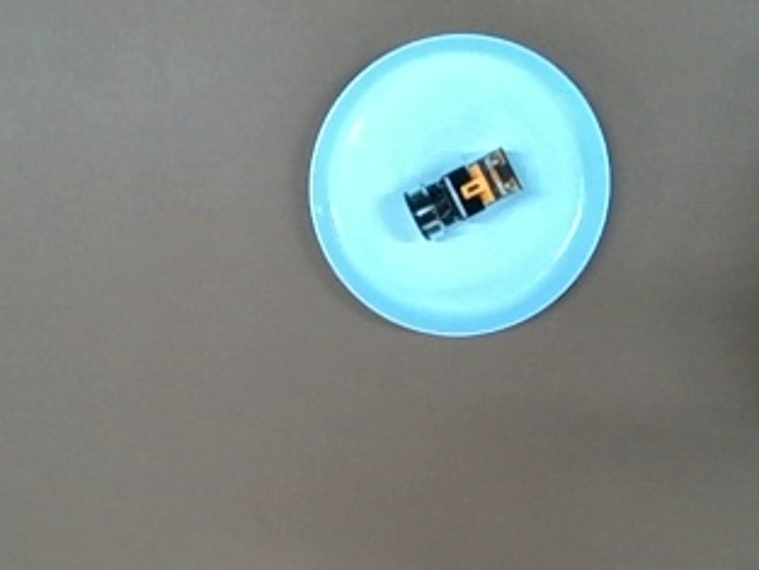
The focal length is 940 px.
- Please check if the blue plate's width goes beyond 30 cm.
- Nope.
